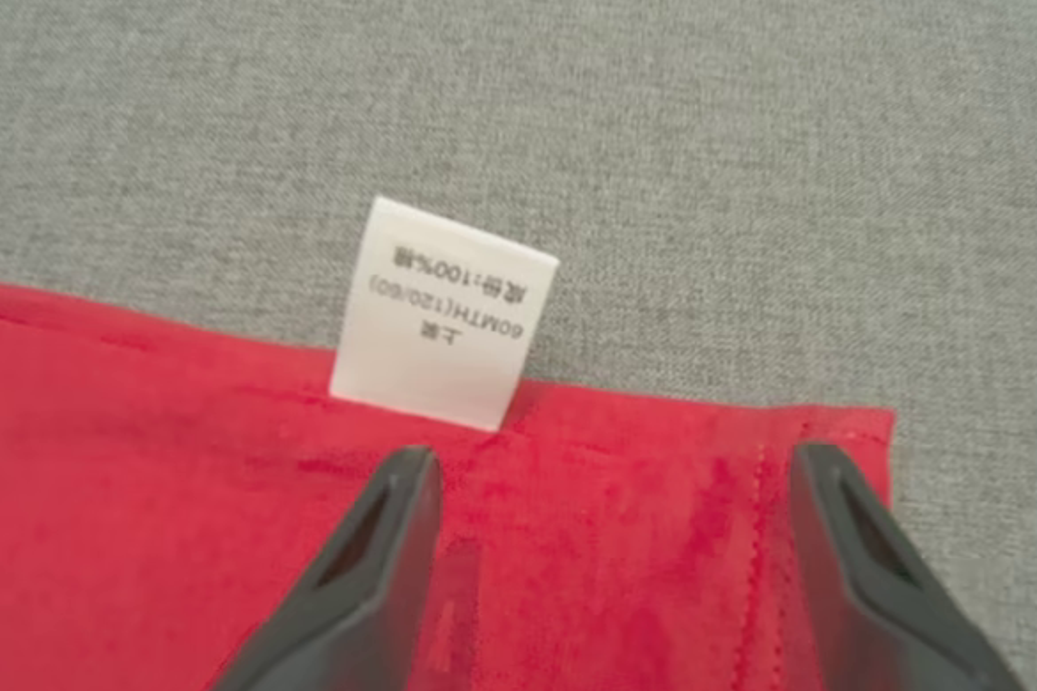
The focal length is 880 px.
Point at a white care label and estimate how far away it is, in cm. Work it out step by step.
Position in the image: (451, 284)
Edges: (349, 293), (527, 352)
Apparent span = sqrt((527 - 349)^2 + (352 - 293)^2) = 188 px
True span: about 2.6 cm
Depth = focal length * true span / apparent span = 880 * 2.6 / 188 = 12.2 cm
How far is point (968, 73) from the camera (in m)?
0.19
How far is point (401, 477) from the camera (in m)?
0.10
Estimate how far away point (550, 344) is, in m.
0.15
